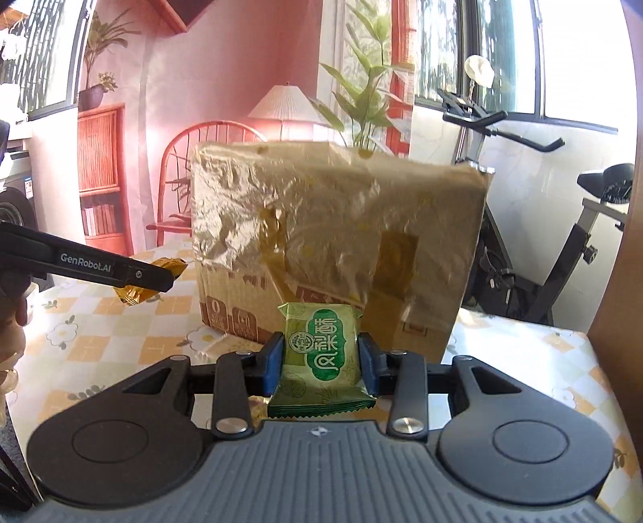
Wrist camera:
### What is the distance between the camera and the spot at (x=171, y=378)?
7 cm or so.

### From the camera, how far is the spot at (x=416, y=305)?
That's 23 cm.

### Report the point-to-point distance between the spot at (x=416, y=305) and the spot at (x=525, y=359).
About 25 cm, straight-line.

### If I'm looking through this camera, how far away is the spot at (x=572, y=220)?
The camera is 82 cm from the spot at (x=572, y=220).

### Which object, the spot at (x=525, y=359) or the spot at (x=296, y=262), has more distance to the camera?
The spot at (x=525, y=359) is more distant.

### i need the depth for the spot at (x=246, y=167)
Depth: 26 cm.

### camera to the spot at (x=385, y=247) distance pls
Close to 22 cm.

